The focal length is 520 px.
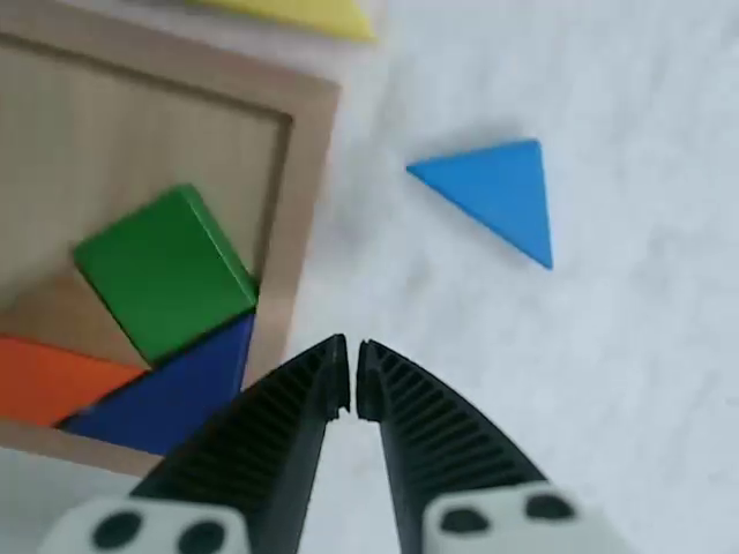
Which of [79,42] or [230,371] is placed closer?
[79,42]

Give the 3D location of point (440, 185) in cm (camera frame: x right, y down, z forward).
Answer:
(1.5, -2.4, 13.3)

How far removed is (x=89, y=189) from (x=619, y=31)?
14.2 centimetres

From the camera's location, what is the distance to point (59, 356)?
14.6cm

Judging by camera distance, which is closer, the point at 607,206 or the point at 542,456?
the point at 607,206

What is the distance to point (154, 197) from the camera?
139 millimetres

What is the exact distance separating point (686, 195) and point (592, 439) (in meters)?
0.078

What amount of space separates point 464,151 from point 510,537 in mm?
97

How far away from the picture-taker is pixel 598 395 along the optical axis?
0.159m

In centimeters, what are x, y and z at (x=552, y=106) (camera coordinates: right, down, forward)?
(4.4, -4.4, 13.5)

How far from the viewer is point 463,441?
0.091 m

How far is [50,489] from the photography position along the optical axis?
166mm

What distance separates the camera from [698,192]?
0.465 feet

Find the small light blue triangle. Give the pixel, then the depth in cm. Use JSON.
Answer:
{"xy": [491, 191], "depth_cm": 13.3}

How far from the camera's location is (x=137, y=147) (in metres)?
0.136

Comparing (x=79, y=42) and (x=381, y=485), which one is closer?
(x=79, y=42)

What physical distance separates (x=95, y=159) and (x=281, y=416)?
89 millimetres

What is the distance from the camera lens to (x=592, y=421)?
16.1 centimetres
